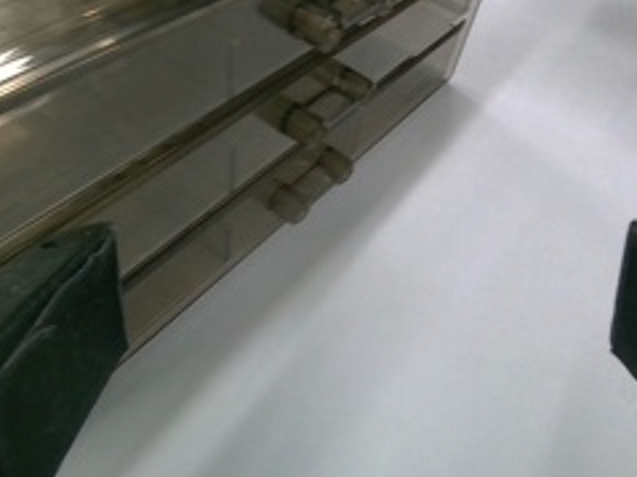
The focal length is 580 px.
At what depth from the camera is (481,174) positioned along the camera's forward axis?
0.240 m

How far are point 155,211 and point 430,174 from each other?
0.131 m

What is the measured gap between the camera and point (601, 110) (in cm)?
28.0

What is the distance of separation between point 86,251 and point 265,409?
0.317 feet

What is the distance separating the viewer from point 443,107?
261 mm

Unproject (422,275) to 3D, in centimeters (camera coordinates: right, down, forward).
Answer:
(3.6, 1.3, 20.4)

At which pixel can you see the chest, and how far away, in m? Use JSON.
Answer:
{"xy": [81, 91], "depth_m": 0.093}

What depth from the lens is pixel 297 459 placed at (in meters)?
0.161

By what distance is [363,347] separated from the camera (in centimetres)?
18.4

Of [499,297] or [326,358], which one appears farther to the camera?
[499,297]

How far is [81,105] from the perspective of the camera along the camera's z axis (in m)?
0.090

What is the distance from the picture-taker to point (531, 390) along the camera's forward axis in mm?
185

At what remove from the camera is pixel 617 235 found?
23.1cm

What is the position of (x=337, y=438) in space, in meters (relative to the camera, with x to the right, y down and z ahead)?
(0.005, 0.056, 0.166)

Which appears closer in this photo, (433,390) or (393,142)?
(433,390)

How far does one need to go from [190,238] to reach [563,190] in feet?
0.530

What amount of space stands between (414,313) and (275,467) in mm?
67

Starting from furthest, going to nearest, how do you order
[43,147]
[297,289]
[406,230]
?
[406,230] → [297,289] → [43,147]
